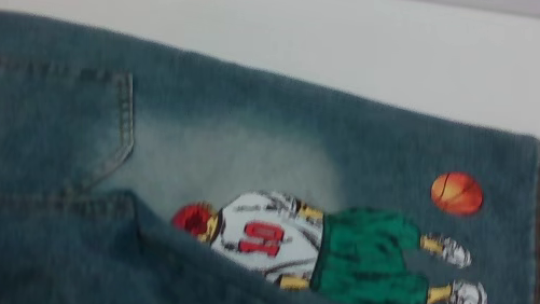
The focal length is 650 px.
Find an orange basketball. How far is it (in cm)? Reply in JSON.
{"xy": [455, 191], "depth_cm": 35.2}
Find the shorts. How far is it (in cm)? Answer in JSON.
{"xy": [72, 288], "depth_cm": 30.5}
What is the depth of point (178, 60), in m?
0.416
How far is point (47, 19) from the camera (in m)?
0.437
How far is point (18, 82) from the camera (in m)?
0.407
